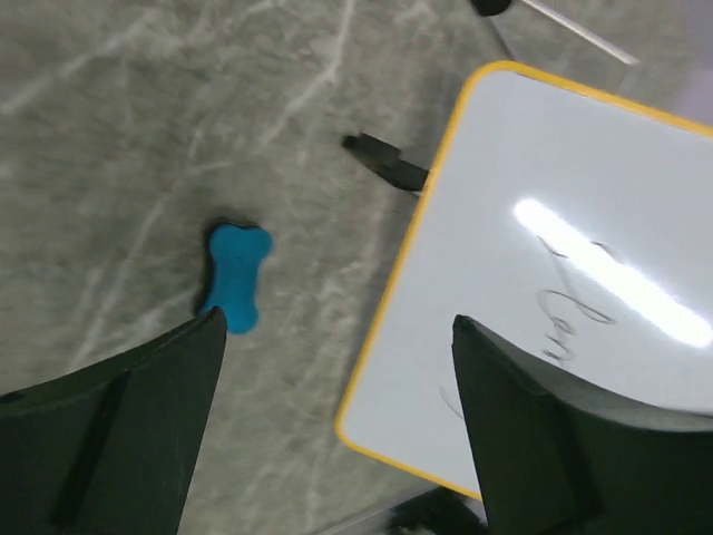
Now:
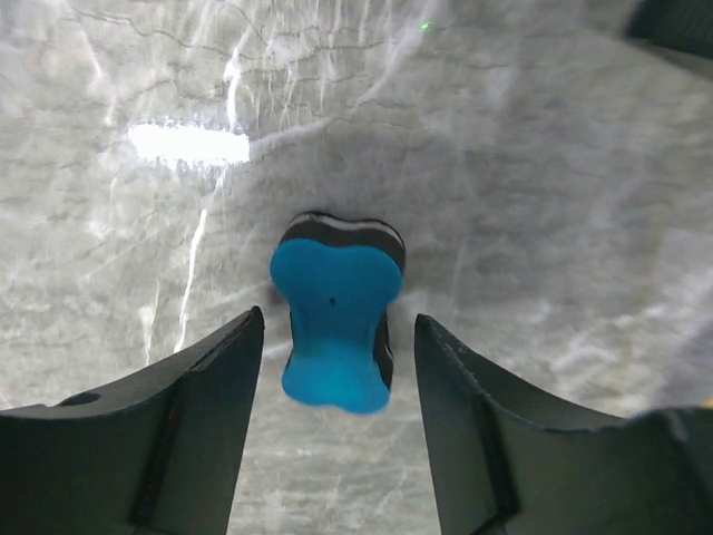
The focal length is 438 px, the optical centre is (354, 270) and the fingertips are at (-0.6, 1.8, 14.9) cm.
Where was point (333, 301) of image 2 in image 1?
[238, 258]
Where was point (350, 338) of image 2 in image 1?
[242, 279]
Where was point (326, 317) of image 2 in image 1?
[233, 268]
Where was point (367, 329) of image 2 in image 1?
[252, 272]
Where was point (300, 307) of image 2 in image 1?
[222, 264]
